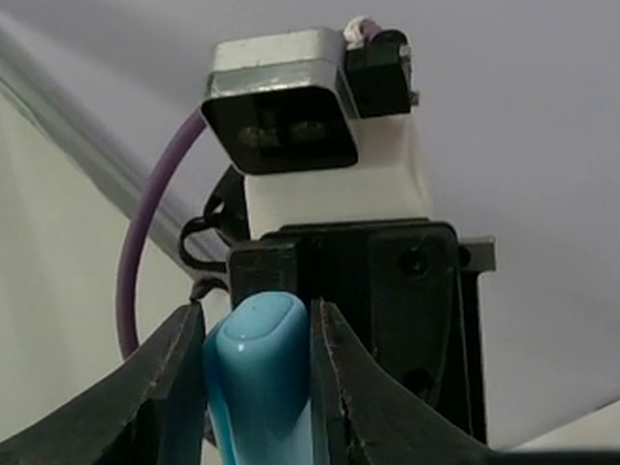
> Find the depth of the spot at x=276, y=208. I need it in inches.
Somewhere near 9.6 in.
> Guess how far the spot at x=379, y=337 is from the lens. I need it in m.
The spot at x=379, y=337 sits about 0.204 m away.
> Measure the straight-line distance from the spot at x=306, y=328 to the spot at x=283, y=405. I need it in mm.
They're about 15 mm apart.
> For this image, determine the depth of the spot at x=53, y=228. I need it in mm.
Its depth is about 849 mm.
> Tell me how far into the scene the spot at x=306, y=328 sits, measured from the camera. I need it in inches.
Somewhere near 5.5 in.
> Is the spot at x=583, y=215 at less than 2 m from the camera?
Yes.
